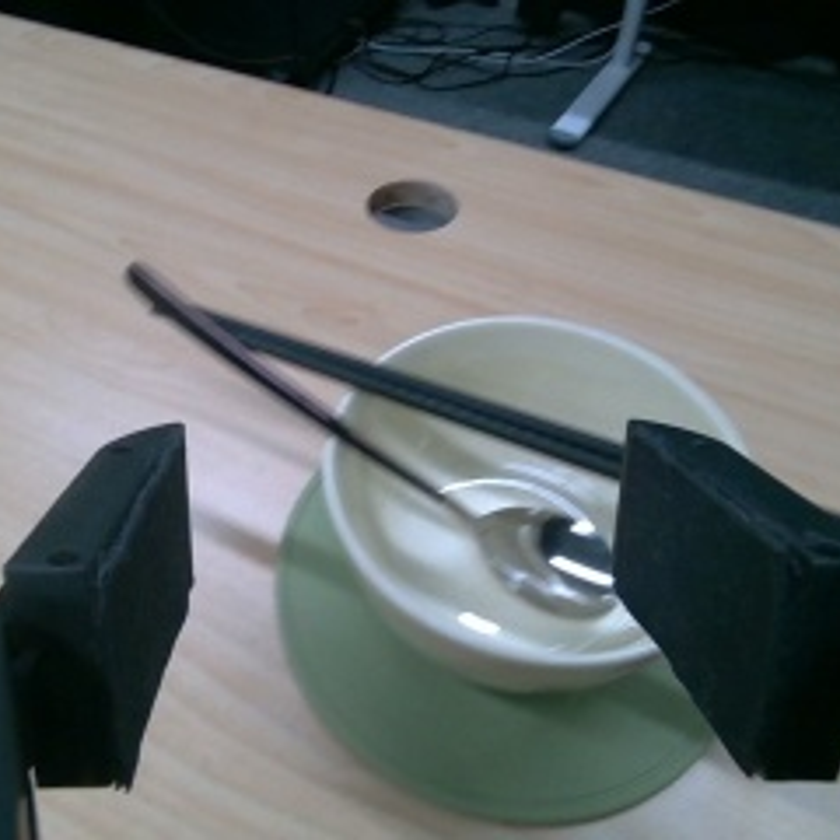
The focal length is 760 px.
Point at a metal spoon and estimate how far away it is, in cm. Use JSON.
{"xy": [547, 554], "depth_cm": 24.8}
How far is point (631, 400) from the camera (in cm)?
24.8
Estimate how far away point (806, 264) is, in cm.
38.1
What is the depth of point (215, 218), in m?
0.41
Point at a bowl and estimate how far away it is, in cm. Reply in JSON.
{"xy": [572, 376], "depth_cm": 25.7}
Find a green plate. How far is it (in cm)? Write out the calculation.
Pixel: (537, 761)
Edge pixels: (279, 594), (658, 789)
Apparent size = √((658 - 279)² + (789 - 594)²) = 426 px
True size ≈ 13.2 cm
Distance from the camera = focal length · true size / apparent size = 760 · 13.2 / 426 = 23.5 cm
